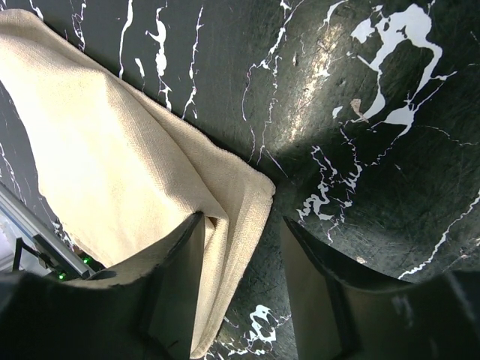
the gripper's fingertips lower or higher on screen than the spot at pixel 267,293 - Higher
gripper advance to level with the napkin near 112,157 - 7.2 centimetres
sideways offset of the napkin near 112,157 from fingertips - Left by 9.4 centimetres
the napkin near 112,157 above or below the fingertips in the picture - Above
